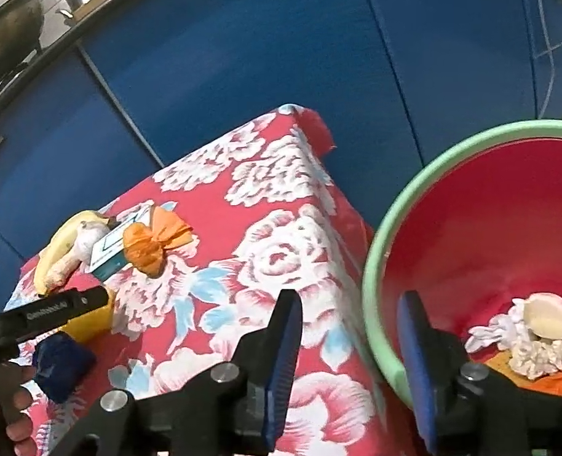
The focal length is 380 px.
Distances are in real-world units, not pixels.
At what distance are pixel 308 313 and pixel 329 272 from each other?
35 mm

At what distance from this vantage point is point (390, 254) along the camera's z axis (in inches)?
10.56

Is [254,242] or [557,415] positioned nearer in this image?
[557,415]

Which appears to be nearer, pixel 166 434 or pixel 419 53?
pixel 166 434

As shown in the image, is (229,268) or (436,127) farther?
(436,127)

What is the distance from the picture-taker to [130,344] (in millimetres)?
295

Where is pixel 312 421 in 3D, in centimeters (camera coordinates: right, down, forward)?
(1.3, 10.3, 18.2)

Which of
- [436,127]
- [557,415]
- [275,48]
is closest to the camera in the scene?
[557,415]

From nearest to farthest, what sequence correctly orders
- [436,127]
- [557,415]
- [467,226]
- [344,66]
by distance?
[557,415], [467,226], [344,66], [436,127]

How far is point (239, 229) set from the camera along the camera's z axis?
0.325m

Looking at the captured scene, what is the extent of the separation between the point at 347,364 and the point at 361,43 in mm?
591

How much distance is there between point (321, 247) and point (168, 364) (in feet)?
0.471

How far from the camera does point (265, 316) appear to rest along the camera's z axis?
0.247m

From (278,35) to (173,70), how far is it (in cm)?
18.4

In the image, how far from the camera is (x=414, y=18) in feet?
1.963

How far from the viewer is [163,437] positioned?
0.073 meters

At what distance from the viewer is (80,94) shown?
54.5cm

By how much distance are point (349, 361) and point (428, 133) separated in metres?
0.688

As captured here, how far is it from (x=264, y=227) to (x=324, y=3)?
0.454 metres

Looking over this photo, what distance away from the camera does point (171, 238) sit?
1.164 feet

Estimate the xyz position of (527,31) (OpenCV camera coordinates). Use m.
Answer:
(0.561, -0.463, 0.656)

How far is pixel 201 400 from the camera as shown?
0.244 feet

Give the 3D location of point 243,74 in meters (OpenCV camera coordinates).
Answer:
(-0.070, -0.256, 0.599)
